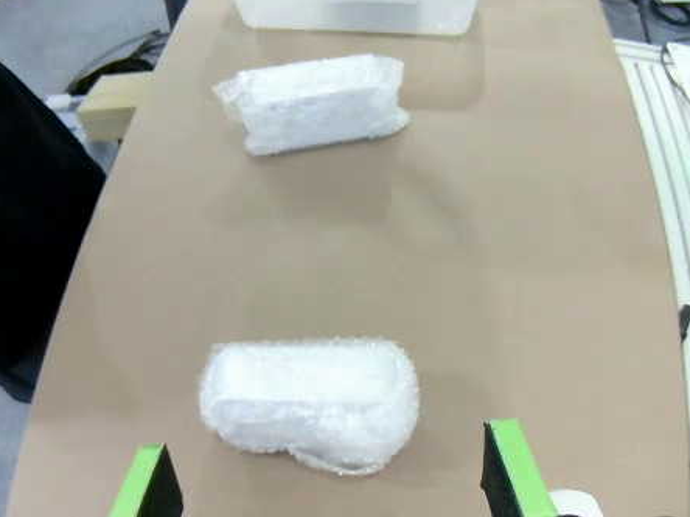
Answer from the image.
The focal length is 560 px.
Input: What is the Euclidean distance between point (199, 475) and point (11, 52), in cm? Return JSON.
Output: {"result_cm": 252.0}
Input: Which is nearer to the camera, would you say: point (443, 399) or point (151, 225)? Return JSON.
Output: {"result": "point (443, 399)"}
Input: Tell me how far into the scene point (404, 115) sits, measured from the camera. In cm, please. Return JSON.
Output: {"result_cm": 59.3}
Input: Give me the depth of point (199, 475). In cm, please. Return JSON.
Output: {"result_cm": 42.9}
